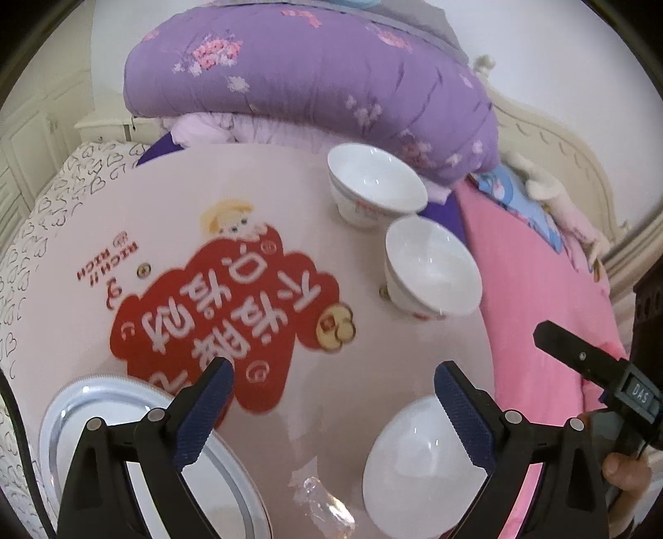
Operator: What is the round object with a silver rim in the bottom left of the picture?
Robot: A plate
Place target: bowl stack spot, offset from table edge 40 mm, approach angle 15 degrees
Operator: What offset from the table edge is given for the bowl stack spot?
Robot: 40 mm
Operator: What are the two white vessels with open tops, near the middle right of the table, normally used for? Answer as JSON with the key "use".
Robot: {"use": "holding food such as rice or soup"}
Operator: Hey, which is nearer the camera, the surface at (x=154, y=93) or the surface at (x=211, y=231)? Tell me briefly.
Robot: The surface at (x=211, y=231).
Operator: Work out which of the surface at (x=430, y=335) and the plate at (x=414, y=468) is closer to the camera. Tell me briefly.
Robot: It looks like the plate at (x=414, y=468) is nearer.
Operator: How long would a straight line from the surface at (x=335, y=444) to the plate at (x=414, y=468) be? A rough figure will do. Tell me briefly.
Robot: About 8 centimetres, straight-line.
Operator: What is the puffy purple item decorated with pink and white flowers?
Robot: A rolled-up quilt
